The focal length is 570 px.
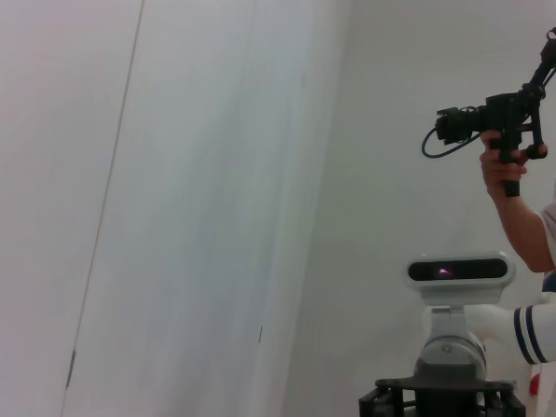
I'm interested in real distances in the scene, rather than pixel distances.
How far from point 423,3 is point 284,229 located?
32.72 inches

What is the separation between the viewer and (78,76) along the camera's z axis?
0.612 meters

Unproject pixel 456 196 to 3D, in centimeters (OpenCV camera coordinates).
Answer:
(48.5, -3.3, 156.1)

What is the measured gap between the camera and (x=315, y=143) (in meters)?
1.555

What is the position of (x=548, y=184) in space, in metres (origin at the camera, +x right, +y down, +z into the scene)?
(0.669, -0.060, 1.436)

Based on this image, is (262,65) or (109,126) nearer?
(109,126)

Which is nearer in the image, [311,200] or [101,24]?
[101,24]

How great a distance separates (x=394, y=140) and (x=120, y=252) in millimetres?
1082

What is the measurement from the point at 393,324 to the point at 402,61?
0.754 m

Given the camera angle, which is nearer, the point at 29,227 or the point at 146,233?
the point at 29,227

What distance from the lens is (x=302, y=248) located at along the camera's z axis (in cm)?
155.5

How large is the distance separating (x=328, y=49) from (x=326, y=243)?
20.95 inches

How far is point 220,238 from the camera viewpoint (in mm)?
1016

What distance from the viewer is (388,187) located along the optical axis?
1606 mm

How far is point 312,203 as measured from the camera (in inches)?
62.64

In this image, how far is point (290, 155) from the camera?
1353mm

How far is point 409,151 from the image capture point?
1.614 meters

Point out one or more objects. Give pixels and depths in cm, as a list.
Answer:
- person [545, 223]: 99.9 cm
